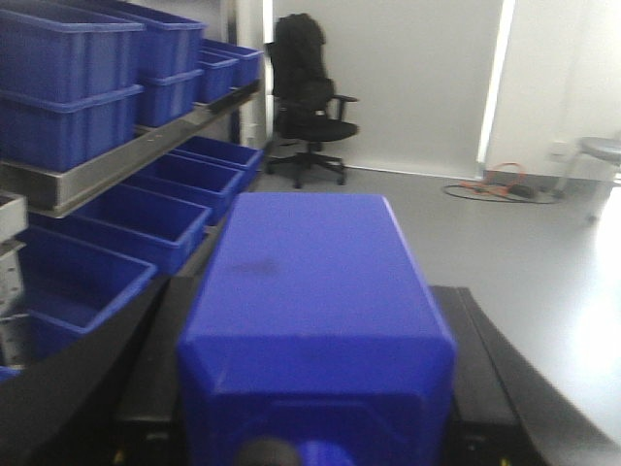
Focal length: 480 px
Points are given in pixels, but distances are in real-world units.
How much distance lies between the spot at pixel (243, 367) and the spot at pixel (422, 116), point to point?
It comes to 3.42 metres.
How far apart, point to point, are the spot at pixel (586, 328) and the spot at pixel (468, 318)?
I get 1.97 metres.
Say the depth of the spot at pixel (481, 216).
It's roughly 2.74 metres from the lens.
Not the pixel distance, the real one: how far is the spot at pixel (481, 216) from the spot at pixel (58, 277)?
Around 2.18 metres.
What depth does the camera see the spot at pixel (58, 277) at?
Roughly 1.45 metres.
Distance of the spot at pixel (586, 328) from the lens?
I'd estimate 1.75 metres.
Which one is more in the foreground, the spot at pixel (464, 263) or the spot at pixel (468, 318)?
The spot at pixel (468, 318) is nearer.
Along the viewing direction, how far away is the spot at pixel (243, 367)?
The depth is 0.07 metres.
